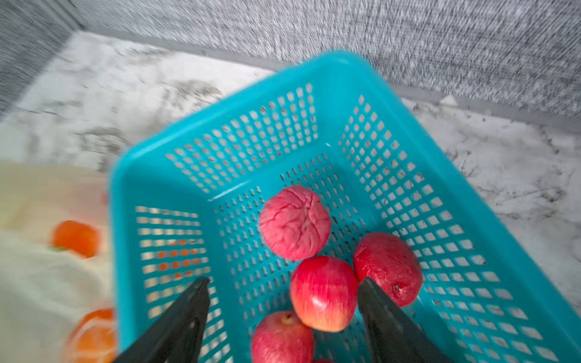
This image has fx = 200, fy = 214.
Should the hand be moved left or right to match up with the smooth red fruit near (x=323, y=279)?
right
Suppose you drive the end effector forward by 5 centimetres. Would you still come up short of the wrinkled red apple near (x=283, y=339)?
no
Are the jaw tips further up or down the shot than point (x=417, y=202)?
down
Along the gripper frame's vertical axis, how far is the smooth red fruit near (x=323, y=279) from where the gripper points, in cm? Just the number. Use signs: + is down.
6.7
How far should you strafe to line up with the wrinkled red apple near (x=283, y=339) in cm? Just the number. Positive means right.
-0.2
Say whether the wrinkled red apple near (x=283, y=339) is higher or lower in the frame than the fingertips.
lower
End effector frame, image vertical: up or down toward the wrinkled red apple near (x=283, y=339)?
down
